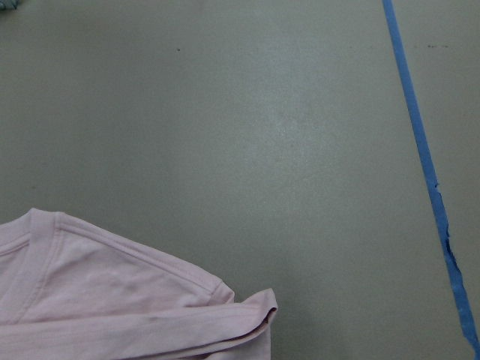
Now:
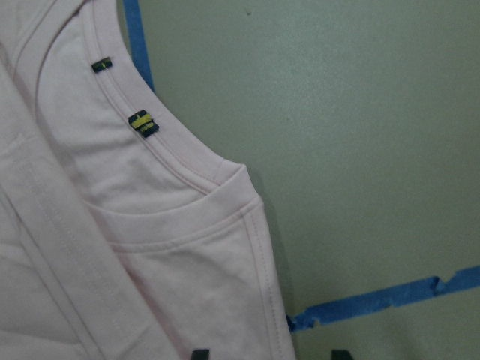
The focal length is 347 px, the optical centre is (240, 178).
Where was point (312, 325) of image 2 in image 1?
out of view
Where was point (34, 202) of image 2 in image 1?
out of view
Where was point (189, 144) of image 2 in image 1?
out of view
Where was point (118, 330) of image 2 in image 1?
out of view
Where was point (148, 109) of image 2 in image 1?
out of view
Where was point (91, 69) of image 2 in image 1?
out of view
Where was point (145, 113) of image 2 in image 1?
out of view
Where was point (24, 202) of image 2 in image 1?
out of view
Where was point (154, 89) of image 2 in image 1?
out of view
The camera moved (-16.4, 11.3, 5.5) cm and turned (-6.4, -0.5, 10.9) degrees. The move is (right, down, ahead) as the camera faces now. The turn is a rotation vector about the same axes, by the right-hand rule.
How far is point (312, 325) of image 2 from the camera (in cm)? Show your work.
Match in image 1: out of view, so can't triangulate
Depth by eye ~ 17.3 cm
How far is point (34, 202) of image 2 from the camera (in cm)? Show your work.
Match in image 1: out of view, so can't triangulate
Depth by eye ~ 19.4 cm
